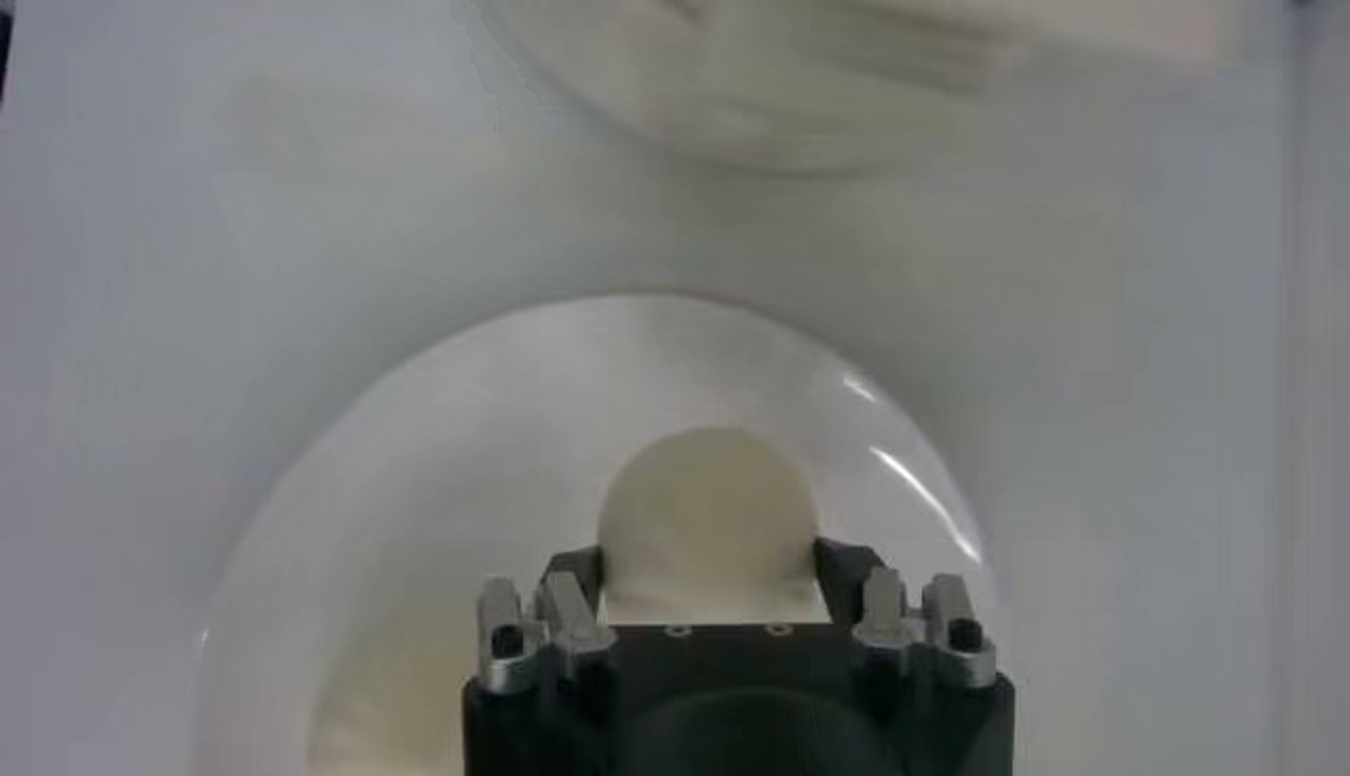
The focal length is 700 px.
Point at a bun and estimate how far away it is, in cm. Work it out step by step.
Location: (707, 507)
Endpoints: (598, 527), (817, 527)
Apparent size = 817 - 598 = 219 px
Actual size ≈ 7.1 cm
Distance from the camera = focal length × actual size / apparent size = 700 × 7.1 / 219 = 22.7 cm
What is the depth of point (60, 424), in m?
0.240
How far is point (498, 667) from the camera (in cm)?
14.1
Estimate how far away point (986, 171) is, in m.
0.322
